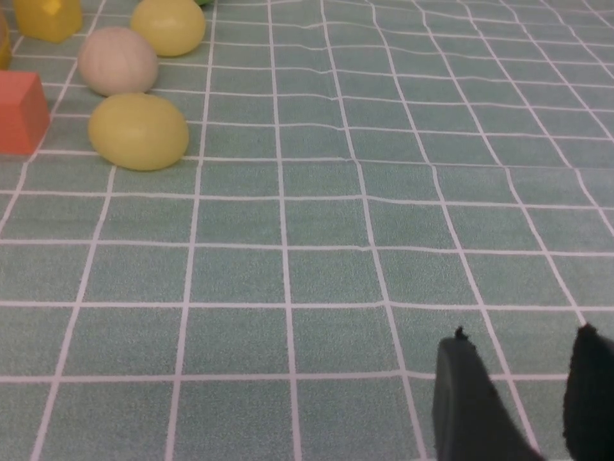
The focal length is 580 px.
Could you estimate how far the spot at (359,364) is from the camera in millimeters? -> 254
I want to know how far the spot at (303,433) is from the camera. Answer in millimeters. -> 228
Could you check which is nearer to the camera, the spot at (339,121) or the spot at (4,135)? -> spot at (4,135)
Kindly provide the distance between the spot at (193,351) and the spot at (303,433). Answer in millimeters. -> 60
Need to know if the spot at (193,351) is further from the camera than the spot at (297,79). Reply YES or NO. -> NO.
